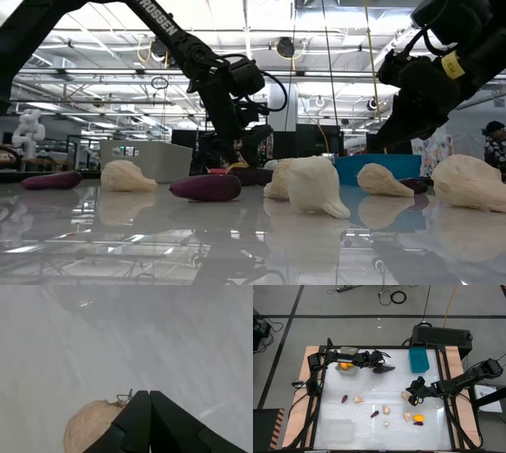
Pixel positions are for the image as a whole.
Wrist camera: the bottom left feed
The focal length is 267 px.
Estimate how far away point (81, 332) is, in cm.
20.4
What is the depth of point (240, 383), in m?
0.173
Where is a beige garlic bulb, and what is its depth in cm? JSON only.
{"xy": [93, 431], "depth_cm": 12.6}
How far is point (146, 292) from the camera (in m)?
0.219
